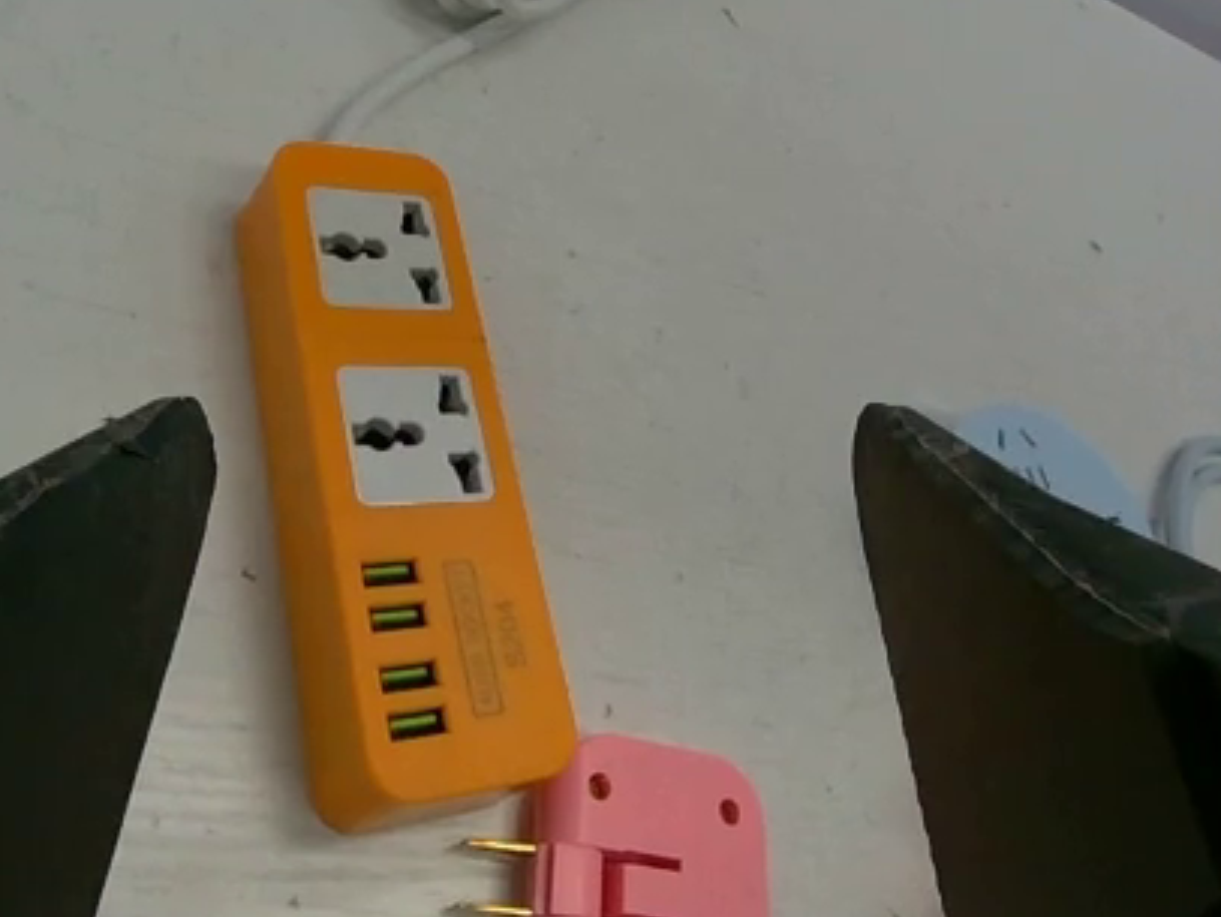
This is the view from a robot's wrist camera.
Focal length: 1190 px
If you average the pixel positions of the pink plug @ 648,834 and the orange power strip @ 434,705, is the result to the left or right of the orange power strip @ 434,705? Answer in JSON.
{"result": "right"}
If someone who confuses left with right were asked to point at the object on the left here, which would they point at, the pink plug @ 648,834 or the orange power strip @ 434,705? Answer in JSON.
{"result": "the pink plug"}
